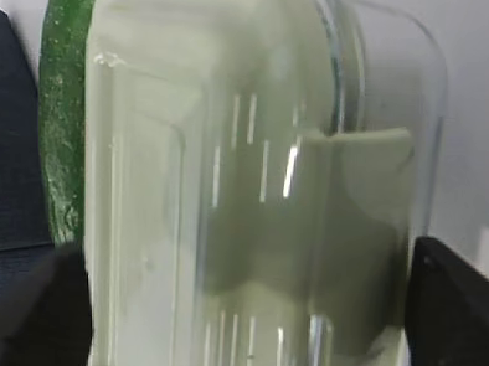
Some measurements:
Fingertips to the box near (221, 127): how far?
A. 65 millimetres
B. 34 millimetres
B
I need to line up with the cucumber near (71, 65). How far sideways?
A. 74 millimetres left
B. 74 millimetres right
A
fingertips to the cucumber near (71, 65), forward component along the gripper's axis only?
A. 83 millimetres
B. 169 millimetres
B
